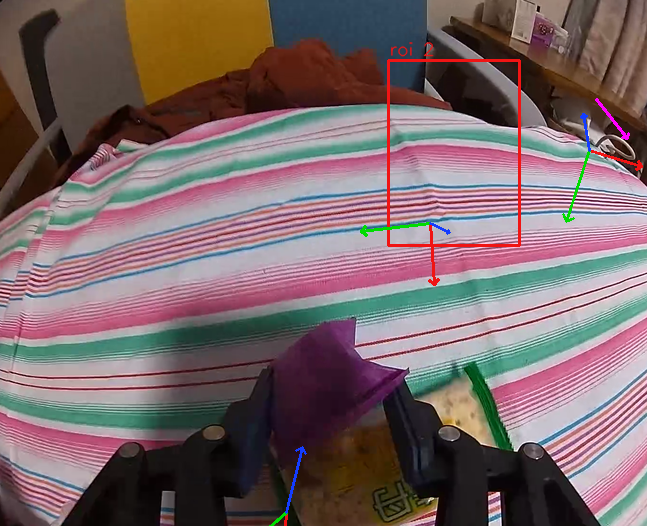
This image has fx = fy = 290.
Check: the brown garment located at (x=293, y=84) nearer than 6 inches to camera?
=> No.
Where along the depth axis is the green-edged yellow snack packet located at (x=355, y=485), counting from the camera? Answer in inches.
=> About 3.5 inches.
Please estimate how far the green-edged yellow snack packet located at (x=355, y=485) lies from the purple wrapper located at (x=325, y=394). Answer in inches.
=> About 1.6 inches.
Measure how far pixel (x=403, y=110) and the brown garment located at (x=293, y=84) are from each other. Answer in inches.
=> About 4.4 inches.
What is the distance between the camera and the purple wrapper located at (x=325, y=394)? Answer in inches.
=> About 3.8 inches.
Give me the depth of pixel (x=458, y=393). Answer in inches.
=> About 4.5 inches.
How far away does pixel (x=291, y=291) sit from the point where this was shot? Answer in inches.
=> About 6.3 inches.
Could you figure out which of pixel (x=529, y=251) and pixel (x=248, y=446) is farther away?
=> Pixel (x=529, y=251).
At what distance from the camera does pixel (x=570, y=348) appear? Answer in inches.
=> About 5.0 inches.
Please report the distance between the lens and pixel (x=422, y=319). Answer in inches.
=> About 5.8 inches.
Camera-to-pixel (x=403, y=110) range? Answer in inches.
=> About 9.4 inches.
